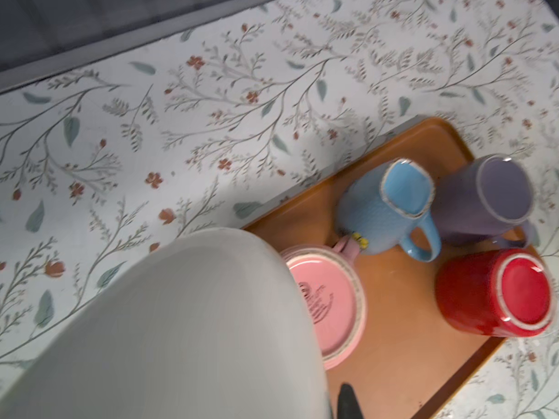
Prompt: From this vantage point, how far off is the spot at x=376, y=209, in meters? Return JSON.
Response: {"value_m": 0.272}

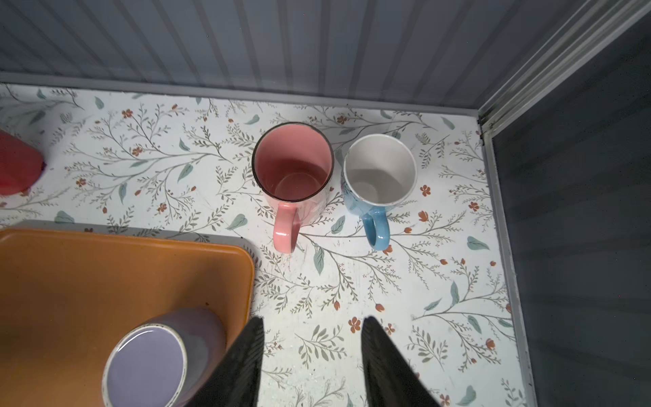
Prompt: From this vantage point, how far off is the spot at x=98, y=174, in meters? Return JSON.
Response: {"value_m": 0.359}

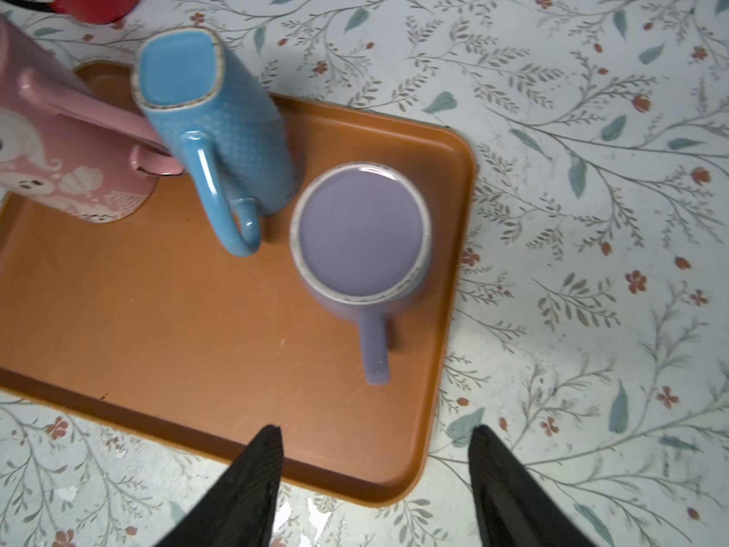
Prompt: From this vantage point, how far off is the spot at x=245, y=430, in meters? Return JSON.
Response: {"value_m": 0.231}

